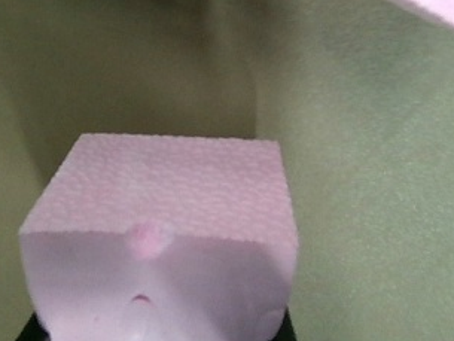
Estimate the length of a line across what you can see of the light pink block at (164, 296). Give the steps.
Physical size ≈ 5.5 cm
Edge pixels: (31, 292), (287, 301)
Apparent size = √((287 - 31)² + (301 - 292)²) = 256 px
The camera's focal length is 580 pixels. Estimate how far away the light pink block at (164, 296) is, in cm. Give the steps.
Distance from the camera = focal length · physical size / apparent size = 580 · 5.5 / 256 = 12.5 cm
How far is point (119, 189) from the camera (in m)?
0.137
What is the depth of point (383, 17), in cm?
17.7
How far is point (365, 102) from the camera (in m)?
0.186
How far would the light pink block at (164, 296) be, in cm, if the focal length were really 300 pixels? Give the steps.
Distance from the camera = focal length · physical size / apparent size = 300 · 5.5 / 256 = 6.4 cm
